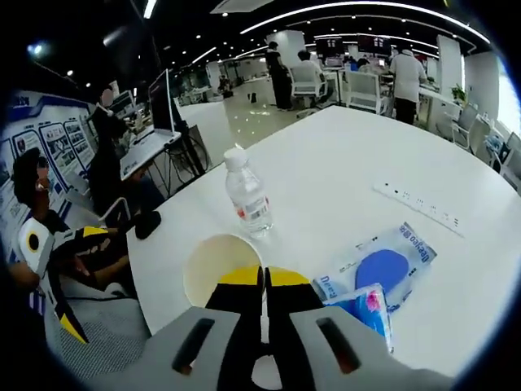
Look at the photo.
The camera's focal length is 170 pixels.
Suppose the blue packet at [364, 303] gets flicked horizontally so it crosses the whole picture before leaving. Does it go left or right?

Left.

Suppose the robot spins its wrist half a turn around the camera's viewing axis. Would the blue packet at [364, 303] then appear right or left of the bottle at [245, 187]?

Left.

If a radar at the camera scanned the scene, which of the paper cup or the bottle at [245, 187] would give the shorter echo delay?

The paper cup.

